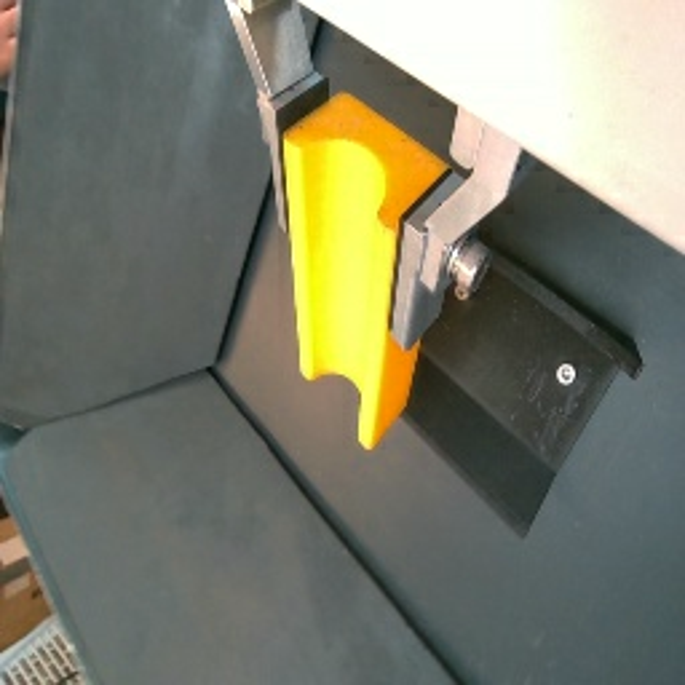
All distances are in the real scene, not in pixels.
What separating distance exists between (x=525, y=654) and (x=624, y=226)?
8.97 inches

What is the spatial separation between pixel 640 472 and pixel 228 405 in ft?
1.13

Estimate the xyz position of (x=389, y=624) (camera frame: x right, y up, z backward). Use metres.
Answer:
(0.044, -0.171, -0.335)

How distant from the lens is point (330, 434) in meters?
0.37

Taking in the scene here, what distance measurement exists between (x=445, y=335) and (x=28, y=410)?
1.413 ft

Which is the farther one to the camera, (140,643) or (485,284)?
(140,643)

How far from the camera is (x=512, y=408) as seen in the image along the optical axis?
0.920ft

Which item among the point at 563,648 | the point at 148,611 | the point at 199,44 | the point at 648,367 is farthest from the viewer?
the point at 148,611

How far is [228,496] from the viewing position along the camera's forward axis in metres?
0.39

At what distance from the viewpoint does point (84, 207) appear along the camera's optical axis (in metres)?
0.37

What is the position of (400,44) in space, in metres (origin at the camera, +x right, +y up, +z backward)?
(0.012, 0.042, -0.079)

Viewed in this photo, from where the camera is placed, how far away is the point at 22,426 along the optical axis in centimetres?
44.3

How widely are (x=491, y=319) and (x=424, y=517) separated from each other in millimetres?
130

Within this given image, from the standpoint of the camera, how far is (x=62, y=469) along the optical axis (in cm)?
41.9

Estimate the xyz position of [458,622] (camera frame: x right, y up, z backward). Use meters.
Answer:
(0.096, -0.163, -0.321)

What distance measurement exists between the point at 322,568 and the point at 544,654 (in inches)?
6.78

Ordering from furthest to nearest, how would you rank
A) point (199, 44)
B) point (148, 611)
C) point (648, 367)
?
1. point (148, 611)
2. point (199, 44)
3. point (648, 367)

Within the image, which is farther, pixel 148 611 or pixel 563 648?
pixel 148 611

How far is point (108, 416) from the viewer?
0.44 meters

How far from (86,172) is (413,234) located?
0.36m

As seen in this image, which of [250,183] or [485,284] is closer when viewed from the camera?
[485,284]

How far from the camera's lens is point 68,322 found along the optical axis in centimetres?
40.7

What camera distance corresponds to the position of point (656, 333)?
24.0 cm
